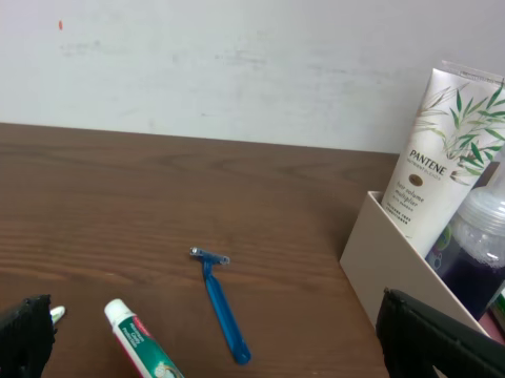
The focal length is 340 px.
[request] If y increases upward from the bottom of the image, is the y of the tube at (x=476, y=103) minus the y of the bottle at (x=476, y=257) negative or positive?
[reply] positive
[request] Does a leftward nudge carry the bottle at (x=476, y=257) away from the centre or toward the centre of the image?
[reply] toward the centre
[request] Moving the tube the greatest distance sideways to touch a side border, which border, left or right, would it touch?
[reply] left
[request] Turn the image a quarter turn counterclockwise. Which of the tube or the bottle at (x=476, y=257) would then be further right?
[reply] the bottle
